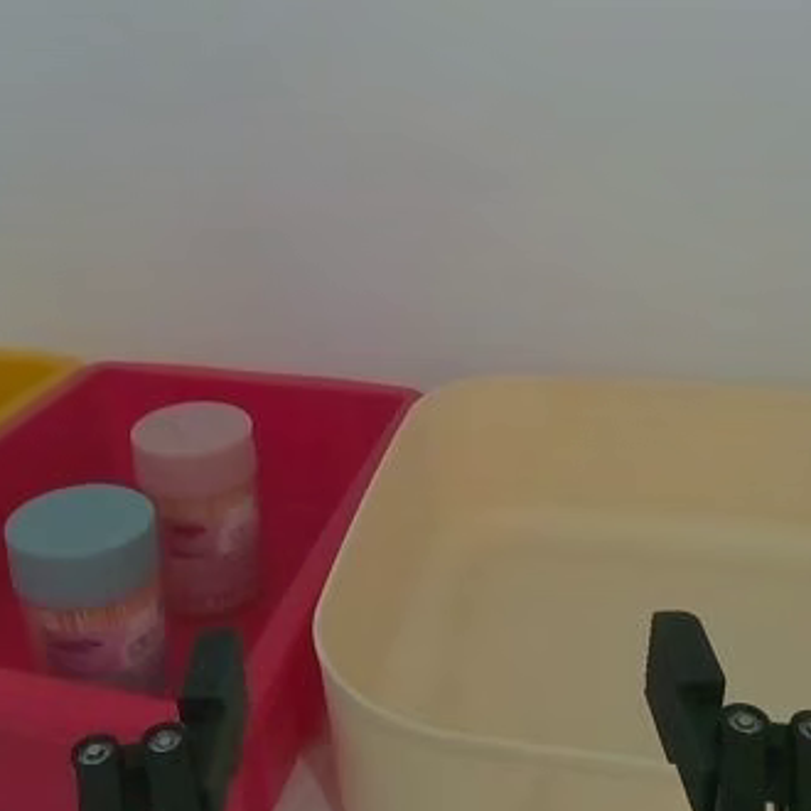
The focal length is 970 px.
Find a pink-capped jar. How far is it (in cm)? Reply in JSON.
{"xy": [195, 460], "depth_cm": 37.5}
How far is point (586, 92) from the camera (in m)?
0.428
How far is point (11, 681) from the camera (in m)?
0.274
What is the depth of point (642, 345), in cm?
47.5
